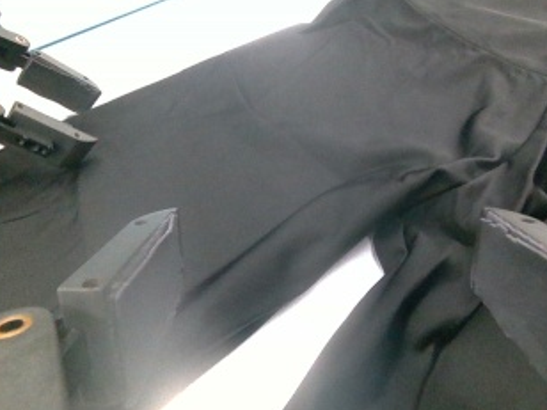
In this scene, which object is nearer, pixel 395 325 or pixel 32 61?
pixel 395 325

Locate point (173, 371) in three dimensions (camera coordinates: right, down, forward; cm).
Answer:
(-3.8, 6.3, 14.8)

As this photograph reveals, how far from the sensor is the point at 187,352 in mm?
151

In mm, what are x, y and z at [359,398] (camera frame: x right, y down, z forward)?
(31, 69, 135)

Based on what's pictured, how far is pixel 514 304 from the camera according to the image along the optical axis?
7.9cm

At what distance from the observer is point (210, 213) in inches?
7.55

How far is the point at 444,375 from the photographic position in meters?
0.137

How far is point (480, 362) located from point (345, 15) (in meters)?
0.272

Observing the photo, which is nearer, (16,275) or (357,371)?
(357,371)

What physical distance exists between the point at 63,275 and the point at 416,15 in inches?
11.93

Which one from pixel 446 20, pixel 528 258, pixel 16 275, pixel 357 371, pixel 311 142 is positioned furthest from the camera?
pixel 446 20

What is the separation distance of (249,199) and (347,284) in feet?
0.215

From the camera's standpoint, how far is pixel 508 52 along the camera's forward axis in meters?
0.259

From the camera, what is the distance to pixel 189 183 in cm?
20.6

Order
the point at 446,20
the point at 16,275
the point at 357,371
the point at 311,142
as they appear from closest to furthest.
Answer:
the point at 357,371 → the point at 16,275 → the point at 311,142 → the point at 446,20

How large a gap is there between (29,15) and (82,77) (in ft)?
0.545

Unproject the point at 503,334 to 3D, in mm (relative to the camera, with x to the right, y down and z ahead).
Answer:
(88, 50, 143)

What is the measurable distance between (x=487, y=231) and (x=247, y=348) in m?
0.100

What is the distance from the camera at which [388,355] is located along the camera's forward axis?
141 mm

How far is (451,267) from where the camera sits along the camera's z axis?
0.498 ft

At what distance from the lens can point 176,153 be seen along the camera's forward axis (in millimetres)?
221

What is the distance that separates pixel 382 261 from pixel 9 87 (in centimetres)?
27.7
